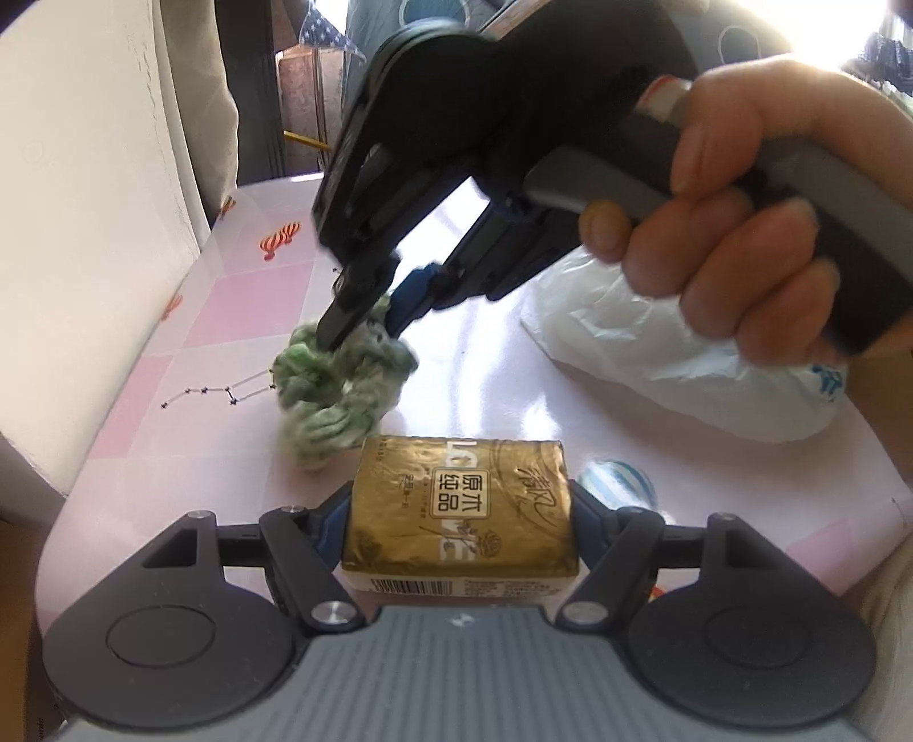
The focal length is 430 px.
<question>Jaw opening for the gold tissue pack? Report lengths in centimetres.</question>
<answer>6.4 cm</answer>
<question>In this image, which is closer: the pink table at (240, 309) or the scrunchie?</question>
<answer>The scrunchie</answer>
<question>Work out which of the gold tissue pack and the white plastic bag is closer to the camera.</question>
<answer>The gold tissue pack</answer>
